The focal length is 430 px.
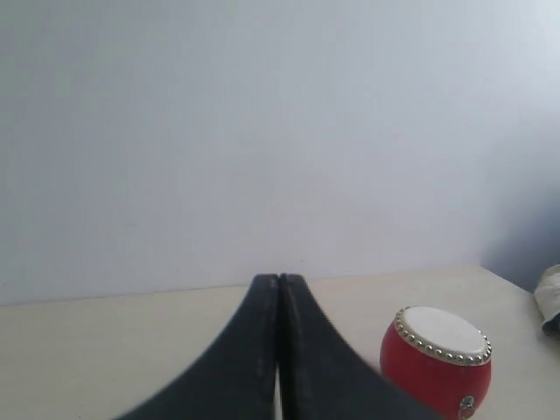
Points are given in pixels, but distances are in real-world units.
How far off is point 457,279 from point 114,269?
74.9cm

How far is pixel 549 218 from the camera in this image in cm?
114.5

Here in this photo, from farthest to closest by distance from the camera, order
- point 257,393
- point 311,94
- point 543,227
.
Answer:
point 543,227 → point 311,94 → point 257,393

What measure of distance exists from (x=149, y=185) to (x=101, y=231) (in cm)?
9.8

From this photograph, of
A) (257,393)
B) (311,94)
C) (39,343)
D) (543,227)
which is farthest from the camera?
(543,227)

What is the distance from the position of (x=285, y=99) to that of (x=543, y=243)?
35.46 inches

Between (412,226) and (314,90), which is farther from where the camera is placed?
(412,226)

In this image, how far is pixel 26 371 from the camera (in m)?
0.515

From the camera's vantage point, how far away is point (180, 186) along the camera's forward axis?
677 mm

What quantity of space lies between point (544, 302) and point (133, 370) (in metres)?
0.782

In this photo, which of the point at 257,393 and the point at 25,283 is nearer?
the point at 257,393

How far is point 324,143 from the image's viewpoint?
0.762 m

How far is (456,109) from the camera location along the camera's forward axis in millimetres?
864

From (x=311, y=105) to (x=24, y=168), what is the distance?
43.2 cm

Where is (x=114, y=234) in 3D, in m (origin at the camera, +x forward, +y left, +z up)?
(0.660, 0.250, -0.066)

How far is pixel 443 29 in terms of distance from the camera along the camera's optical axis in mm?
779

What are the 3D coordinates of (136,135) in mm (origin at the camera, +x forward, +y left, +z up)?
(621, 203, 80)

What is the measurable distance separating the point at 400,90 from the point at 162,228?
48.6 cm

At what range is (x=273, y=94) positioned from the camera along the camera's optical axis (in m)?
0.687

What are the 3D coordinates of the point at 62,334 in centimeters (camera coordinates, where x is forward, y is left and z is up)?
(59.1, 29.3, -19.6)

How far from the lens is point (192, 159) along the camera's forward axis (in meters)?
0.669

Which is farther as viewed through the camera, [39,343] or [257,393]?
[39,343]

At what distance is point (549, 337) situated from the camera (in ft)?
2.637
